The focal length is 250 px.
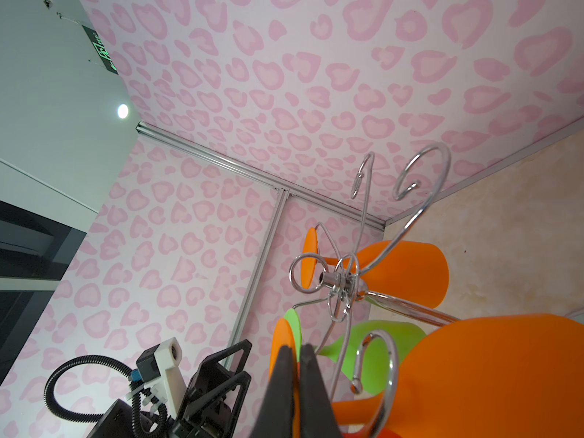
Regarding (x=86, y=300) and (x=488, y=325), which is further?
(x=86, y=300)

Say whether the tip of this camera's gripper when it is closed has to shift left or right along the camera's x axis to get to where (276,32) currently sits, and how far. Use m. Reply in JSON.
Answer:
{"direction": "left", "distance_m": 0.028}

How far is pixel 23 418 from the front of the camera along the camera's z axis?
643 mm

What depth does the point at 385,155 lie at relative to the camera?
62.5cm

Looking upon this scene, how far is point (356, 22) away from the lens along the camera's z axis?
390mm

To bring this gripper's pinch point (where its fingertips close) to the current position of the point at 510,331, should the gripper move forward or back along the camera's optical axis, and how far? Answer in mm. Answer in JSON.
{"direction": "forward", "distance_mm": 33}

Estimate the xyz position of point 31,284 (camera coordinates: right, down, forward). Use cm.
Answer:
(-205.5, 48.2, 193.2)

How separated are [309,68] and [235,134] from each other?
0.354 m

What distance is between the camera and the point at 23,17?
4.526 feet

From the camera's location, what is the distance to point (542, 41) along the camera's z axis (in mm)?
330

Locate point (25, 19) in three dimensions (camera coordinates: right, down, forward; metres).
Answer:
(-1.497, -1.052, 1.390)

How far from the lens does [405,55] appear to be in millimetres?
406

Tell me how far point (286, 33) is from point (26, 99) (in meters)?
1.984

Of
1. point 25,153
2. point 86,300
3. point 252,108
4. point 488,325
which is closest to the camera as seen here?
point 488,325

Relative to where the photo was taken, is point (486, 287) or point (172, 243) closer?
point (486, 287)

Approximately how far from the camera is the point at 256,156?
0.839m

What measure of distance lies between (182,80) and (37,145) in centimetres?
177.9

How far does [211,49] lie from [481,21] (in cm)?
48.2

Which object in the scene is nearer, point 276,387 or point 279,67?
point 276,387

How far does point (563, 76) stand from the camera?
35.5cm

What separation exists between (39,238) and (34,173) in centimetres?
112.1

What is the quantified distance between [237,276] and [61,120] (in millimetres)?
1942

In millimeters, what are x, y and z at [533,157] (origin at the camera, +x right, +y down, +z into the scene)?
(426, -102, 430)

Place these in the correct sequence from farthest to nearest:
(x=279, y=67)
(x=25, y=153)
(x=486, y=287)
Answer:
(x=25, y=153)
(x=279, y=67)
(x=486, y=287)

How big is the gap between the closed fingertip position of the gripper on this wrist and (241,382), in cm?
27.2

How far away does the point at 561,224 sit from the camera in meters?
0.355

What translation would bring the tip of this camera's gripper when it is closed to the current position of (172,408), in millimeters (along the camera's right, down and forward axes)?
(-157, 183, 228)
